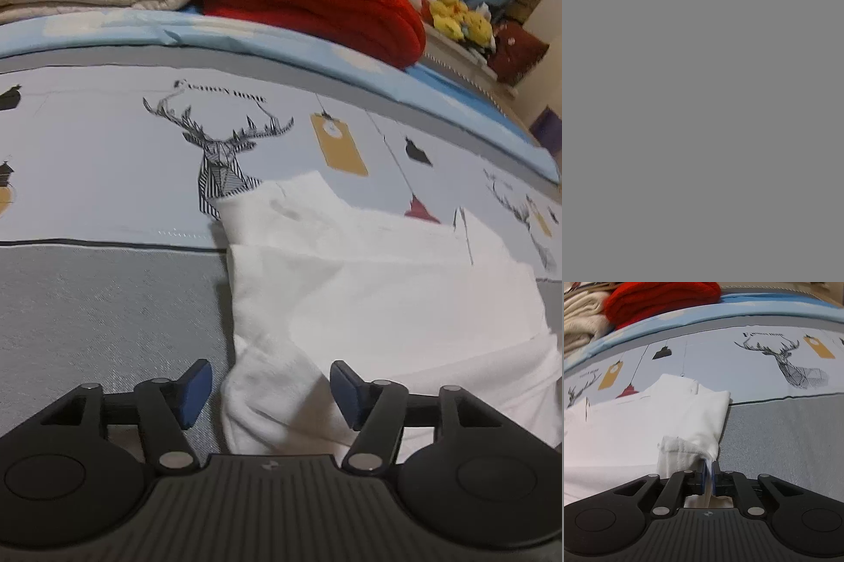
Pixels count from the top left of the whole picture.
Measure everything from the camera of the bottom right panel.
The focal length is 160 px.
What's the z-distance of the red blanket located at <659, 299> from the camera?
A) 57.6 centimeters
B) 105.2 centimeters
A) 57.6 centimeters

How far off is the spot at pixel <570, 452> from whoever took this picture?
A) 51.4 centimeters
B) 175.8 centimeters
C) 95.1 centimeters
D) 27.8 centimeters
D) 27.8 centimeters

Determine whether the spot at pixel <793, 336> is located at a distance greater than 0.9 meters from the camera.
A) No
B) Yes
A) No

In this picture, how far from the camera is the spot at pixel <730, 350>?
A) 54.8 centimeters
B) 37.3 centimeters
B) 37.3 centimeters

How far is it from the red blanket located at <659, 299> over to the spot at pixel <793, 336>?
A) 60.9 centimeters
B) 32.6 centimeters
A) 60.9 centimeters

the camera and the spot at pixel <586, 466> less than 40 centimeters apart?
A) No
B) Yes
B) Yes

